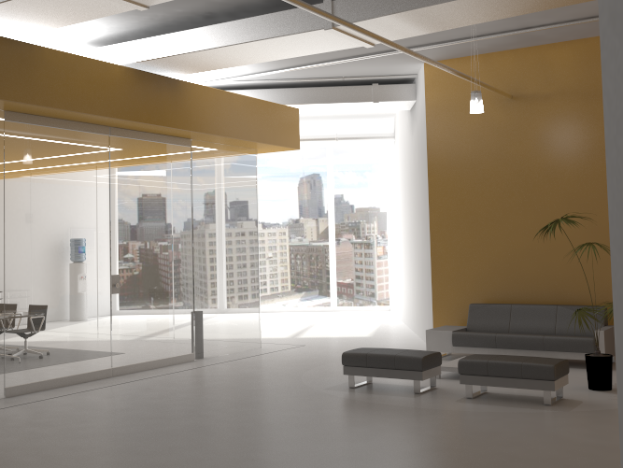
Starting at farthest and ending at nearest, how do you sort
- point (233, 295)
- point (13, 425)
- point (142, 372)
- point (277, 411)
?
point (233, 295), point (142, 372), point (277, 411), point (13, 425)

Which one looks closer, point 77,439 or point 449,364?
point 77,439

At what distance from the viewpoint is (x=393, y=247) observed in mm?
19638

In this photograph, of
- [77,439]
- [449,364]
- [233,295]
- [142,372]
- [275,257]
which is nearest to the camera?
[77,439]

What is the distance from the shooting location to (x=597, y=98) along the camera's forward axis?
1181cm

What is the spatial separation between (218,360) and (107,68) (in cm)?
462

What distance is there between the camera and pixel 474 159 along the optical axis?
12.7 m

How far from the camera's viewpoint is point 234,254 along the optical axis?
13.1m

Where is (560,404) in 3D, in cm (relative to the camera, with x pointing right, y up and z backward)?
(249, -170, -856)

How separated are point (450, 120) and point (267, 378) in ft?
16.8

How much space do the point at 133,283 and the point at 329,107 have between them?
539 cm

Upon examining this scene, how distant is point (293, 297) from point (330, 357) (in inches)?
346

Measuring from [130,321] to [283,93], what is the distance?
5.24m

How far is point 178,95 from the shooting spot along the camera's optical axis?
36.9 ft

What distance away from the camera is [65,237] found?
1009cm

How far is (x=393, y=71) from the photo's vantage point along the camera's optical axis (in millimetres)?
13689

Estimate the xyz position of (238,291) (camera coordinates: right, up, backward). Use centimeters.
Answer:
(-116, -92, -1319)

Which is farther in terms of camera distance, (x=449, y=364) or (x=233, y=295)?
(x=233, y=295)

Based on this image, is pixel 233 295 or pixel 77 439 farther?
pixel 233 295

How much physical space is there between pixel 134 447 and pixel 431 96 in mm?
8061

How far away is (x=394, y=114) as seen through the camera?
18207mm

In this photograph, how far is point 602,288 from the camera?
11790mm

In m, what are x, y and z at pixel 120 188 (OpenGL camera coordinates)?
(-2.56, 0.61, -10.94)
